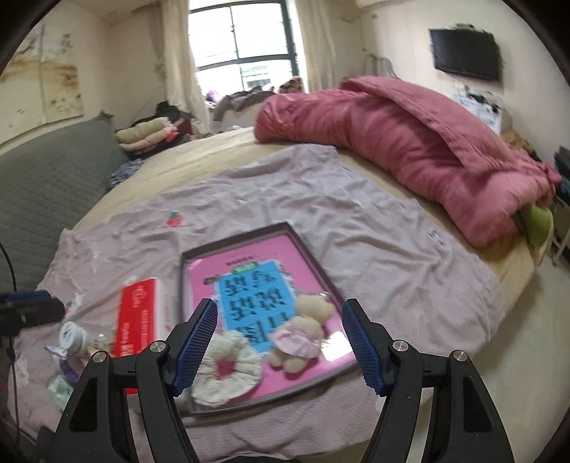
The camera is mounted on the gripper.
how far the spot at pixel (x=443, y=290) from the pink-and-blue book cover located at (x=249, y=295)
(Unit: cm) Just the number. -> 32
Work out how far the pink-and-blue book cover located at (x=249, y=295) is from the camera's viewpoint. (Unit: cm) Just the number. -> 34
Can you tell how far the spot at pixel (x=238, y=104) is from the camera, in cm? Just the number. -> 244
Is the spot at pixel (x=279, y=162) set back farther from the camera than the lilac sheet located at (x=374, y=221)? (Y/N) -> Y.
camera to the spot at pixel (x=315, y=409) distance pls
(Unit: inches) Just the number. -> 8
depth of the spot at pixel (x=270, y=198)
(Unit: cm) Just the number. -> 56
